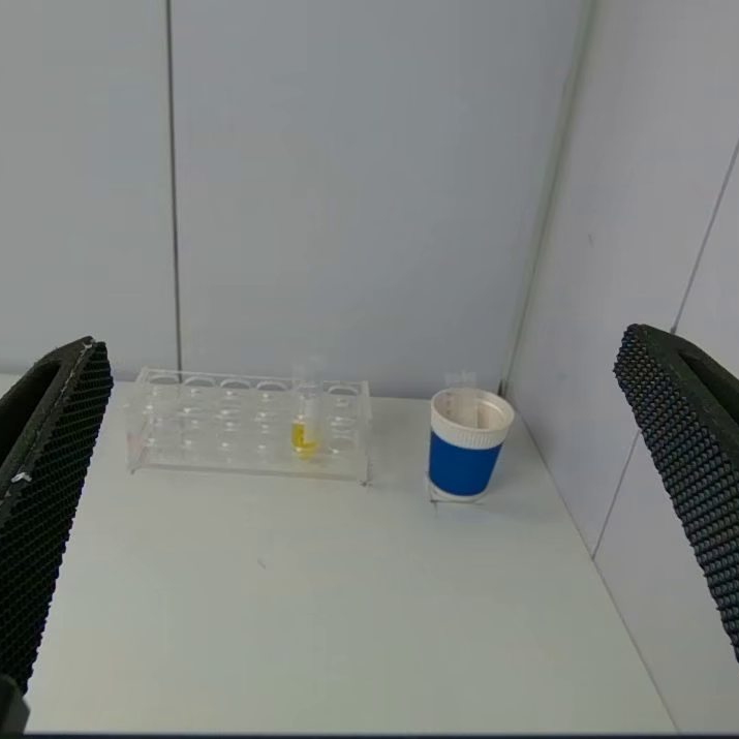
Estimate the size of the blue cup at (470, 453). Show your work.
Actual size ≈ 10.8 cm
Edge pixels: (468, 501), (473, 388)
Size in pixels = √((473 − 468)² + (501 − 388)²) = 113 px
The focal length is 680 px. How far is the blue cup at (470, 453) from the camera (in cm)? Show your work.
Depth = focal length × actual size ÷ size in pixels = 680 × 10.8 ÷ 113 = 65.0 cm
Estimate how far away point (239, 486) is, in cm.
65.1
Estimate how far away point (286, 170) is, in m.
0.707
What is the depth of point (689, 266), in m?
0.468
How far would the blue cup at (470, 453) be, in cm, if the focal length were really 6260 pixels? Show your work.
Depth = focal length × actual size ÷ size in pixels = 6260 × 10.8 ÷ 113 = 598.3 cm
